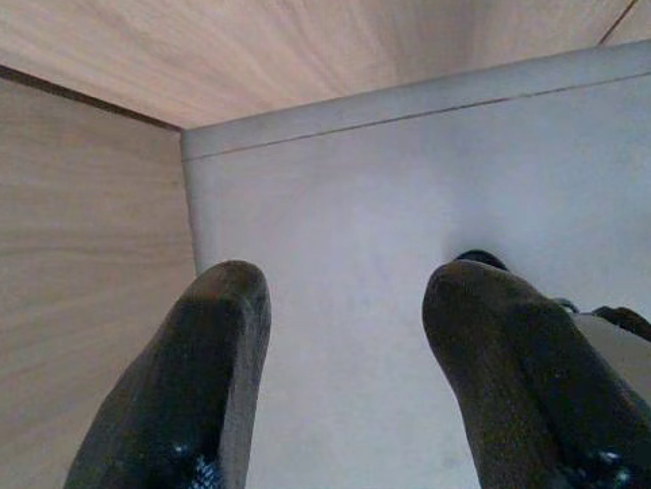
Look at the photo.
(1) Measure the straight-line distance from pixel (326, 488) to pixel (484, 337). Use cm. Just the number.
Solution: 72.7
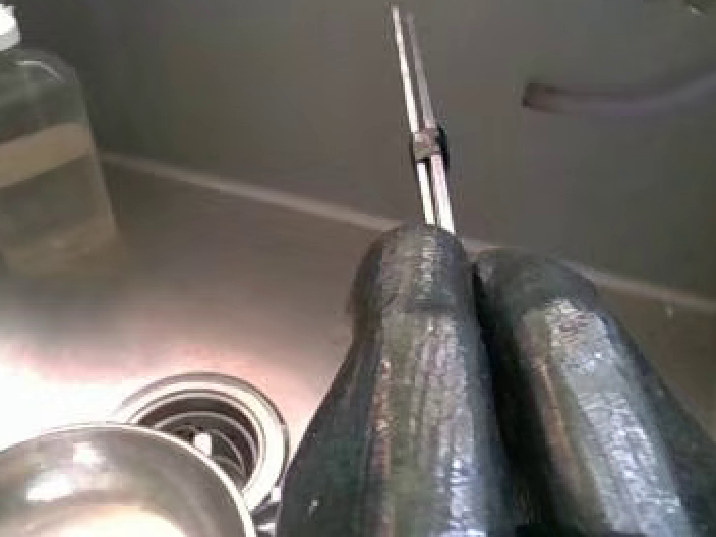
(2) Measure the straight-line distance from pixel (454, 409) to pixel (507, 326). Use cm. Just the number.
Solution: 1.6
